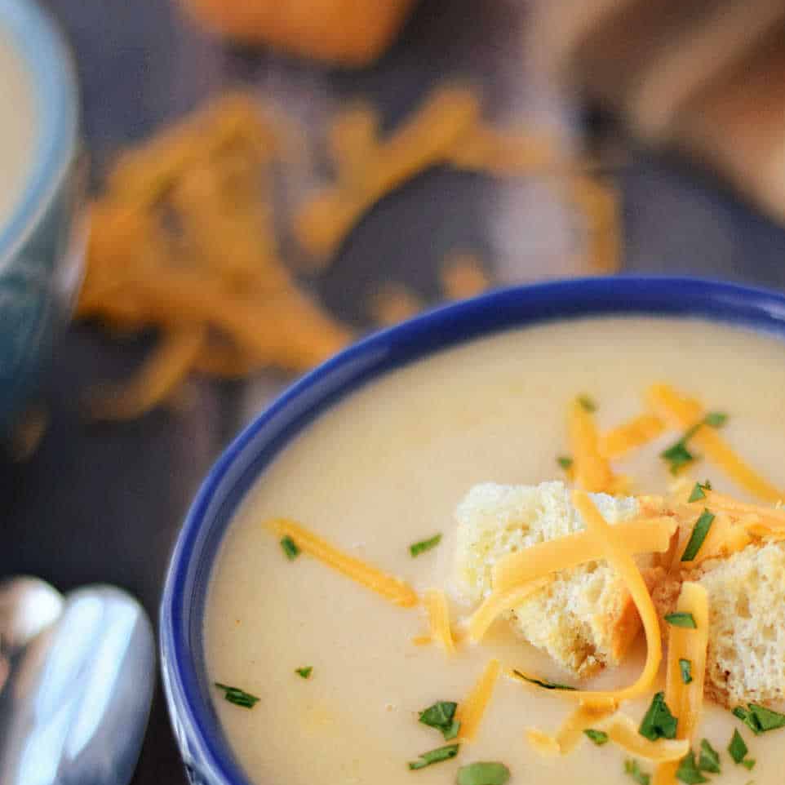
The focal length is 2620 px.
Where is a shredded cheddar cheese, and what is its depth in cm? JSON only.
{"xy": [580, 551], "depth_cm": 35.7}
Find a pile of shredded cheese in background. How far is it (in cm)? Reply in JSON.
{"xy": [235, 243], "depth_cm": 56.4}
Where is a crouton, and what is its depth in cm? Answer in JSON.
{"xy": [573, 595], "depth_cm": 35.9}
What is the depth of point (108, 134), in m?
0.600
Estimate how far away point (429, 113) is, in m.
0.601
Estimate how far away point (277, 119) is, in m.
0.605
